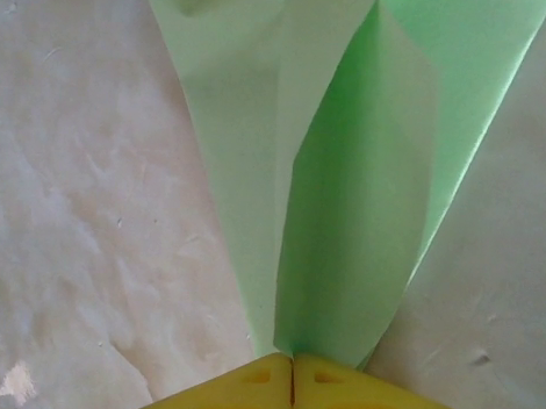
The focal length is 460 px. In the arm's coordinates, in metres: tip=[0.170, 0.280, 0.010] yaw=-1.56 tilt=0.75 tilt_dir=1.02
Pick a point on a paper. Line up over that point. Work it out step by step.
Paper: pixel (297, 21)
Going straight down, the gripper lands at: (302, 371)
Offset right in the picture: about 0.001 m
Offset up in the picture: about 0.070 m
Picture right, in the arm's axes = (cos(yaw), sin(yaw)) = (cos(-1.56), sin(-1.56)) = (0.011, -1.000)
Picture up, in the arm's axes = (-sin(yaw), cos(yaw)) = (1.000, 0.011)
Move = offset right * picture right + offset up * picture up = 0.001 * (0.011, -1.000) + 0.070 * (1.000, 0.011) = (0.070, 0.000) m
Goal = tip + move = (0.170, 0.280) + (0.070, 0.000) = (0.240, 0.280) m
Distance to move = sqrt(0.070^2 + 0.000^2) = 0.070 m
Lined up to begin with (within 0.02 m)? 0.070 >= 0.02, so no
